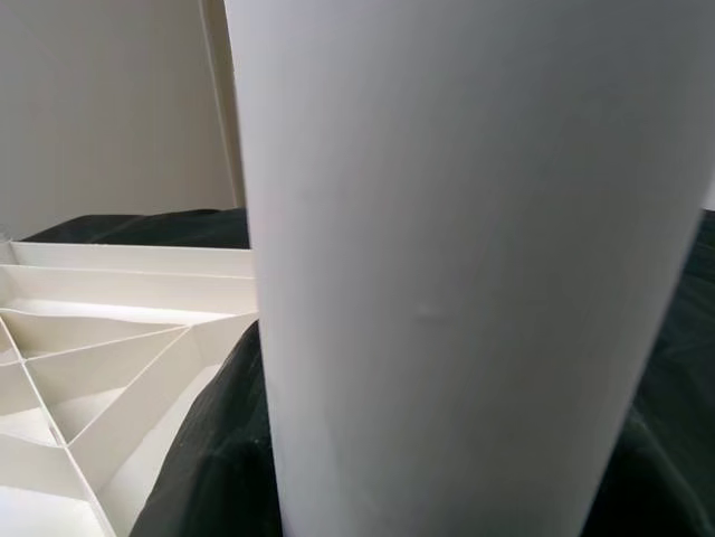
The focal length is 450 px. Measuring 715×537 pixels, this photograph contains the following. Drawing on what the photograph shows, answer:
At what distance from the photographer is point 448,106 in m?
0.042

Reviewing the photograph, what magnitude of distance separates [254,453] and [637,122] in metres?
0.060

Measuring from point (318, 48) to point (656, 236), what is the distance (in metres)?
0.042

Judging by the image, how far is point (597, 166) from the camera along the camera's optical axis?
4.4 centimetres

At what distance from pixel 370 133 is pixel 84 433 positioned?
0.697 ft

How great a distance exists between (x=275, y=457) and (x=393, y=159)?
0.145ft

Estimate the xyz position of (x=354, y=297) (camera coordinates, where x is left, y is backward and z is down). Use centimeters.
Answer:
(0.1, -5.2, 0.4)

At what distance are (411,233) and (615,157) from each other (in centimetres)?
2.2

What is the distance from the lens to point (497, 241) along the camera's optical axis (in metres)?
0.046

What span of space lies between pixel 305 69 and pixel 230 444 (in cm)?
4.8

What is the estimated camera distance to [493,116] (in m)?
0.042

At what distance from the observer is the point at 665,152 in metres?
0.046

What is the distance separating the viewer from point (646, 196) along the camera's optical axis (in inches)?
1.85

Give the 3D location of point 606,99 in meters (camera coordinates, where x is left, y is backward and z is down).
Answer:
(-0.023, -0.042, -0.016)

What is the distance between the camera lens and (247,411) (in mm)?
65

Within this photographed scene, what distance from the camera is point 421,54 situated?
41mm

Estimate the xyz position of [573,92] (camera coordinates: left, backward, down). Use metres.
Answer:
(-0.020, -0.042, -0.016)

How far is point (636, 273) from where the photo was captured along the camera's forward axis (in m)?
0.051

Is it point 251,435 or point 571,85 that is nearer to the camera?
point 571,85
